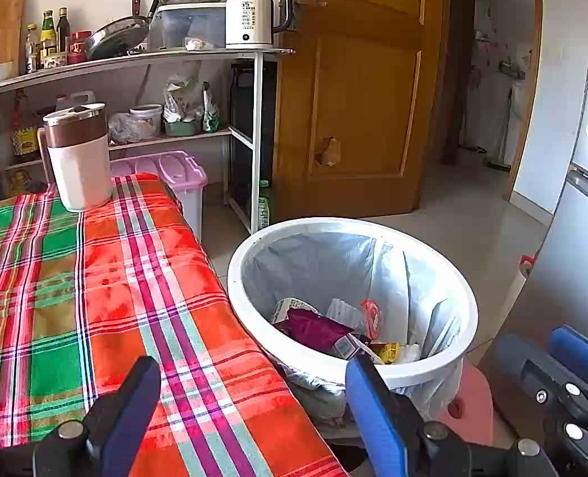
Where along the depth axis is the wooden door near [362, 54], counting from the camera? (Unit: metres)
It's roughly 1.201 metres from the lens.
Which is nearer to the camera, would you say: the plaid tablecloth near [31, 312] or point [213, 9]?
The plaid tablecloth near [31, 312] is nearer.
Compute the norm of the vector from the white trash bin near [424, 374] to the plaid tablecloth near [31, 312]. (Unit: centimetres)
The distance is about 32.2 centimetres.
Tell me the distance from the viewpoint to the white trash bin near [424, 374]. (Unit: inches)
Looks like 8.6 inches.
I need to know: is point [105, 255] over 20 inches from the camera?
no
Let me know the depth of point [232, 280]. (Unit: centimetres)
Around 29.0 centimetres.
